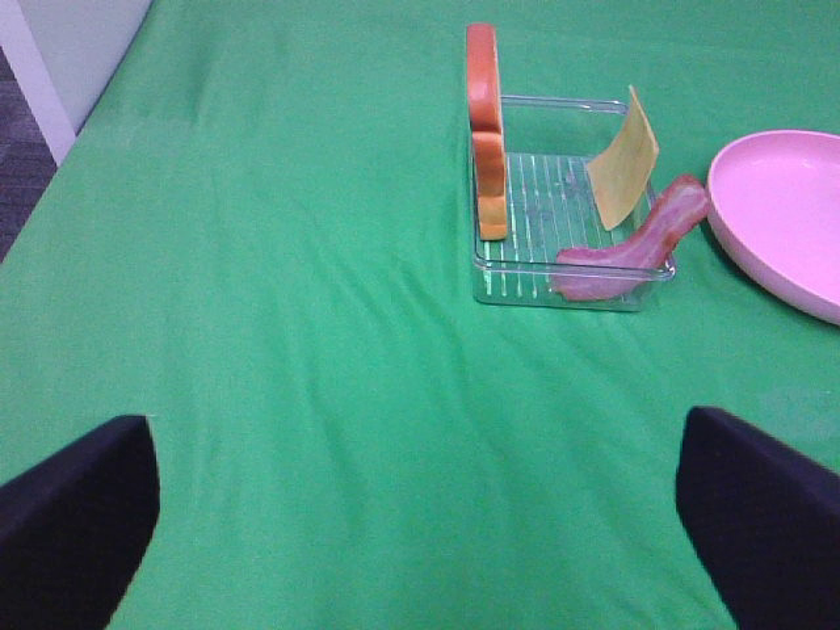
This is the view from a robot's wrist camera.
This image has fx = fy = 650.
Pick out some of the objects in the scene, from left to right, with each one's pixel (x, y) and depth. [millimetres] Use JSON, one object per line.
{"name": "tan triangular piece", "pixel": [618, 176], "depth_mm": 518}
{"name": "pink plate", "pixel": [775, 194], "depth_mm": 550}

